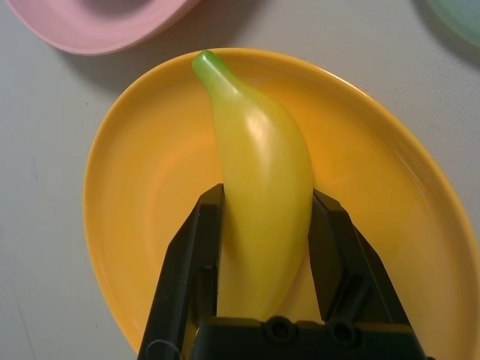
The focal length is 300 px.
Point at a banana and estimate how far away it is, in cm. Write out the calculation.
Position in the image: (264, 164)
Endpoints: (224, 186), (313, 177)
Size in pixels = √((313 − 224)² + (186 − 177)²) = 89 px
Real size ≈ 3.4 cm
Depth = focal length × real size / size in pixels = 300 × 3.4 / 89 = 11.5 cm
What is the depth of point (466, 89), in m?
0.102
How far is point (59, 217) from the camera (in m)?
0.243
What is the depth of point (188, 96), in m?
0.149
